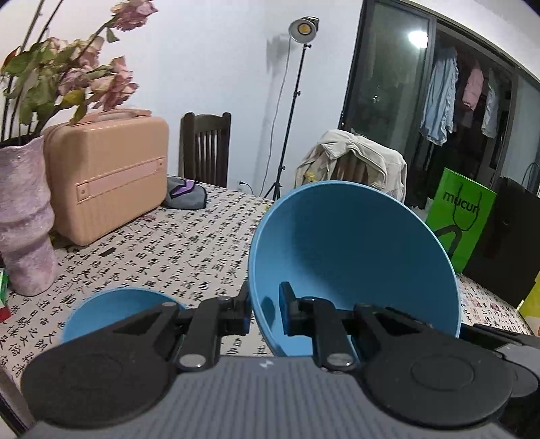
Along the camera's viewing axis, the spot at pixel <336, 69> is 168cm out.
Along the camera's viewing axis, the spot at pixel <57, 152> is 31cm out.
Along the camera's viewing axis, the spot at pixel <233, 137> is 148cm out.
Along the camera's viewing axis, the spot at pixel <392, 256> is 19cm out.
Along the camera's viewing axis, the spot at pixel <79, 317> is 19cm out.
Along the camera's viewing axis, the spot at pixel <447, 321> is 14cm out.
